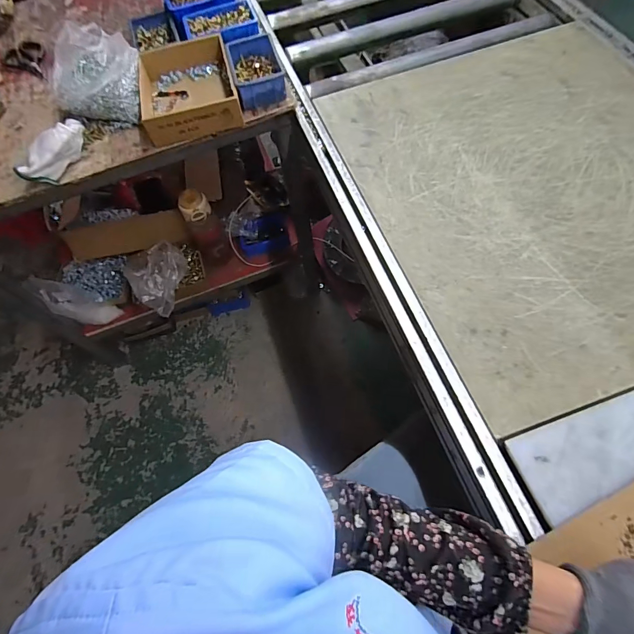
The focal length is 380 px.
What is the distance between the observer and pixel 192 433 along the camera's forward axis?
48.42 inches

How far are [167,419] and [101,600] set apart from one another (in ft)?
4.06

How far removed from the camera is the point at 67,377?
4.478 feet

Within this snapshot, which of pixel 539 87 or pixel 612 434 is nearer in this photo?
pixel 612 434

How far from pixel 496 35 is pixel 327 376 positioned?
992 mm

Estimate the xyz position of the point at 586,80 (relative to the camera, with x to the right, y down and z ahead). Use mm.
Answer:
(511, -448, 716)

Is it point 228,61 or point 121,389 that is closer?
point 228,61

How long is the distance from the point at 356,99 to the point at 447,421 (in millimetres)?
632

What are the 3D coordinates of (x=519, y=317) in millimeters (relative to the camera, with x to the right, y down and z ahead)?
(280, 1, 521)

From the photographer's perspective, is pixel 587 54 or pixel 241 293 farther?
pixel 241 293

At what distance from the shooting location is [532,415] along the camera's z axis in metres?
0.47

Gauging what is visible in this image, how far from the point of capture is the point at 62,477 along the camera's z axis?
1.20m

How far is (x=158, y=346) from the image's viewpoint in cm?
137.4

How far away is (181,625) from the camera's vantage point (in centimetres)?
12.8

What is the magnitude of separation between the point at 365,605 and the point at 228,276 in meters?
1.04

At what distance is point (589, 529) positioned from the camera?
407mm

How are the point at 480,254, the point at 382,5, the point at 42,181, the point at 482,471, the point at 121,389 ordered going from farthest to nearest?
the point at 121,389 → the point at 382,5 → the point at 42,181 → the point at 480,254 → the point at 482,471

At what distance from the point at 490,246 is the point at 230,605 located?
57.1cm

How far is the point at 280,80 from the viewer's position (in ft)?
2.27

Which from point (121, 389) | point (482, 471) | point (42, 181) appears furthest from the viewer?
point (121, 389)

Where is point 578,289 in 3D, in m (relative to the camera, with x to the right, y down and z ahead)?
(0.370, -0.039, 0.535)

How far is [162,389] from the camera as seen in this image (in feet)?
4.27

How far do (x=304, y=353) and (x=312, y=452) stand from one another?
1.069ft
